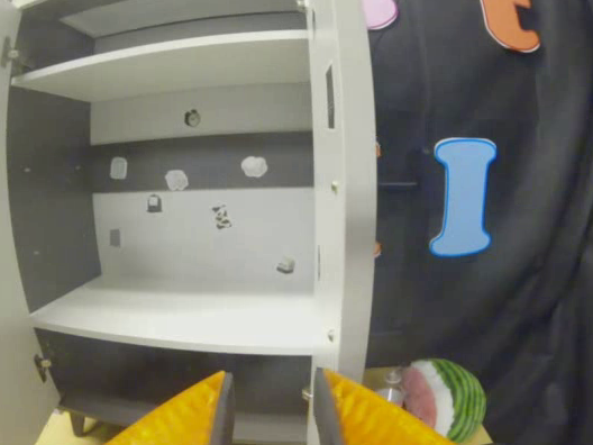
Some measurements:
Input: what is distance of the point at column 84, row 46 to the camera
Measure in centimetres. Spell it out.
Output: forty-nine centimetres
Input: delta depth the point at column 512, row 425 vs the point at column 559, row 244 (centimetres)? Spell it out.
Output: twelve centimetres
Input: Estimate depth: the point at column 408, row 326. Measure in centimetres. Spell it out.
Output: seventy-one centimetres
